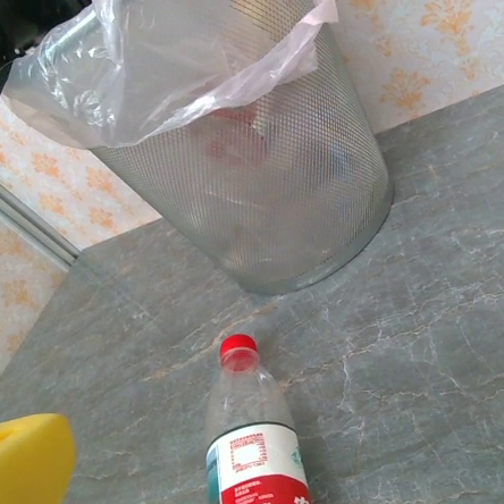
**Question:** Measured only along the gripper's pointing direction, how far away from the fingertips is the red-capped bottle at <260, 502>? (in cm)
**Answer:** 9.8cm

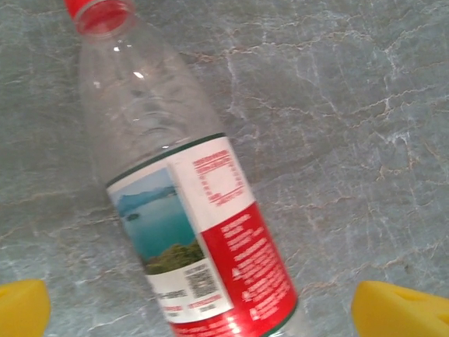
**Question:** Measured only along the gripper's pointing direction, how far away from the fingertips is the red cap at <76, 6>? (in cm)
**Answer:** 10.0cm

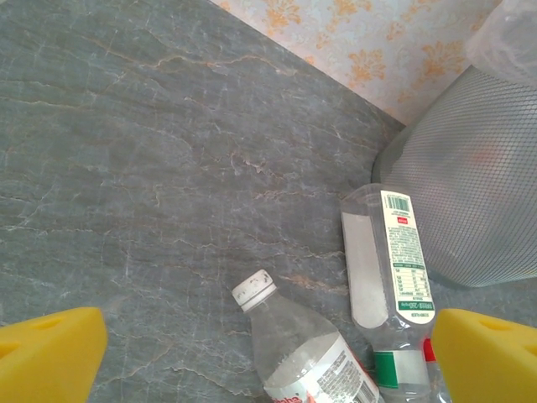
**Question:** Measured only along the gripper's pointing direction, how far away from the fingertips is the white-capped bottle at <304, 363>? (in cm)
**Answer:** 8.1cm

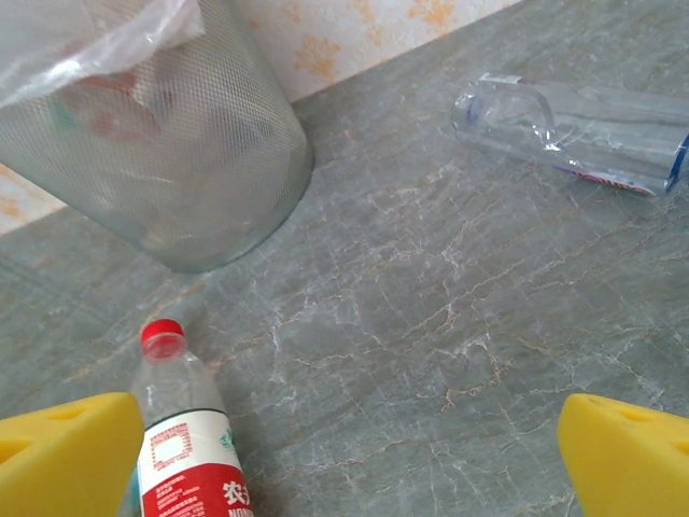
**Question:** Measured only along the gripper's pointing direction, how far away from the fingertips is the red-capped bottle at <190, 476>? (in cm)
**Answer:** 8.4cm

